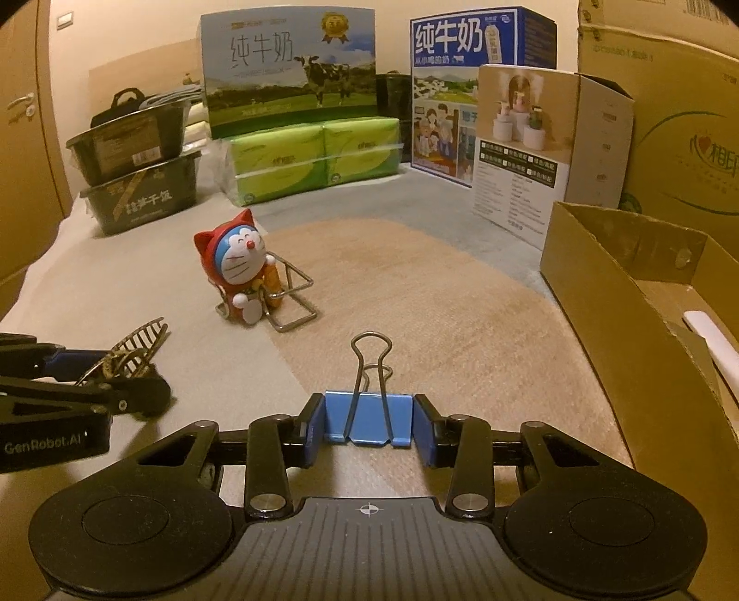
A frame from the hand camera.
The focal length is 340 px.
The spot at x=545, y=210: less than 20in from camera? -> Yes.
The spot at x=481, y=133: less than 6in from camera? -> No.
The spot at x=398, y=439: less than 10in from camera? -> Yes.
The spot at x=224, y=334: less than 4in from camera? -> No.
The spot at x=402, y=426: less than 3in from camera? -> No.
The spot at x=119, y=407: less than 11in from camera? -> Yes.
